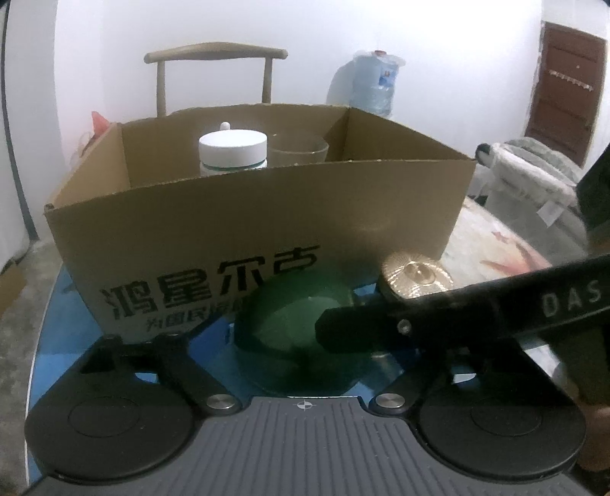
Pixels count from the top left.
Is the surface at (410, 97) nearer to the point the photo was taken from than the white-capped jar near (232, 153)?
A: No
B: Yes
A
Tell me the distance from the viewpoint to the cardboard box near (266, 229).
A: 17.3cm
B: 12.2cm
A
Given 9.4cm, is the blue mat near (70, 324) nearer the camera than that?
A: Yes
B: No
B
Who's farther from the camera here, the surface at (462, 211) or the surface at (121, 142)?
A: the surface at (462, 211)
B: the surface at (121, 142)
A
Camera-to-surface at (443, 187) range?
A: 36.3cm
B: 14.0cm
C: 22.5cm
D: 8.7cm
C
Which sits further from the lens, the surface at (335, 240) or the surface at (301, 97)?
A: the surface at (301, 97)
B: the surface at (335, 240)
A
